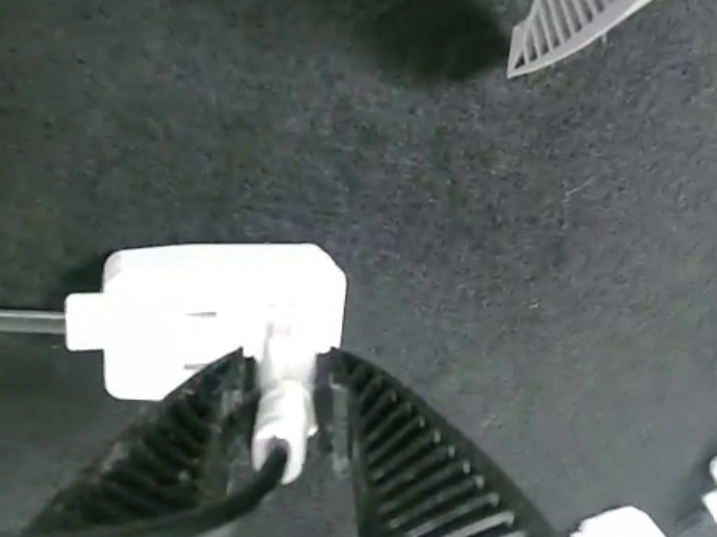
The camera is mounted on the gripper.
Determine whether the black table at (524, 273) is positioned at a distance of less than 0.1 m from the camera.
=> No.
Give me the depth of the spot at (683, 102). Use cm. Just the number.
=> 18.1
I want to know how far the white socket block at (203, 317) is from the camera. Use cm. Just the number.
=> 14.5
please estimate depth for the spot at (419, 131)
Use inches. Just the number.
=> 6.4
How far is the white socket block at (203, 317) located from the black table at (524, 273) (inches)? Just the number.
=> 3.4
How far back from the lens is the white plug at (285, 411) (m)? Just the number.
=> 0.120
